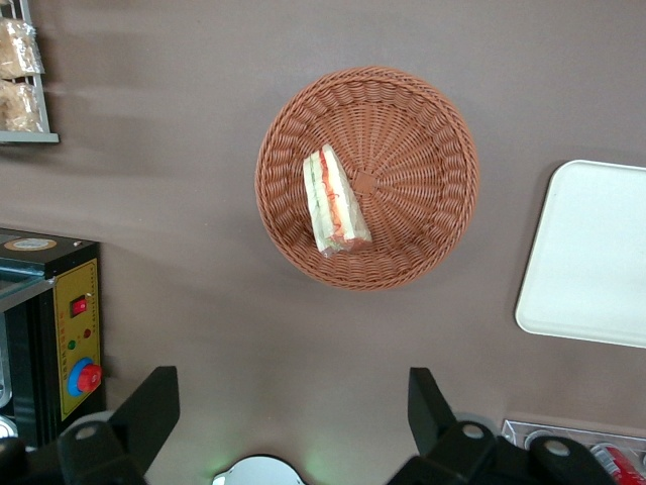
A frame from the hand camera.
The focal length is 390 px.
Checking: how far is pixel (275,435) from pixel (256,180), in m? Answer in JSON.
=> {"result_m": 0.458}
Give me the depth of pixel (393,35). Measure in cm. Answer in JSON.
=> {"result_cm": 51.8}
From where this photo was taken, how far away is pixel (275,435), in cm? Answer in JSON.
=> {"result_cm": 69.5}
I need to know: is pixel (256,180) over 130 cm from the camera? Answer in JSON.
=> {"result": false}
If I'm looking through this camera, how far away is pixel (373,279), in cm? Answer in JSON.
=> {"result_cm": 56.3}
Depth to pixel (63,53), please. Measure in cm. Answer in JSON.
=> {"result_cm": 54.9}
